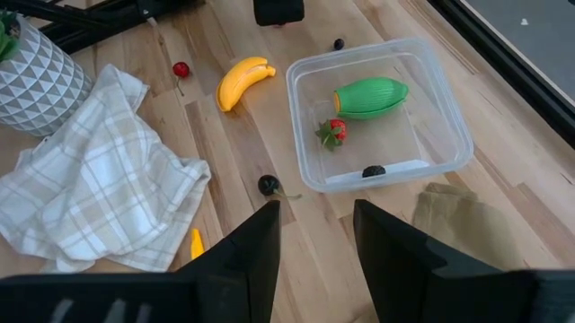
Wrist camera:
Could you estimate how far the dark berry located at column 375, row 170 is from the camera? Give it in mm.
332 millimetres.
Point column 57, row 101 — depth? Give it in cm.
40 centimetres.
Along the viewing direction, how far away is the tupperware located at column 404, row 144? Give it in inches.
14 inches.
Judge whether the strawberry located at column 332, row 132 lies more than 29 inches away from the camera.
No.
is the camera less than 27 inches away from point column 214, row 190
Yes.
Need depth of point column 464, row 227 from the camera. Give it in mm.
304 millimetres.
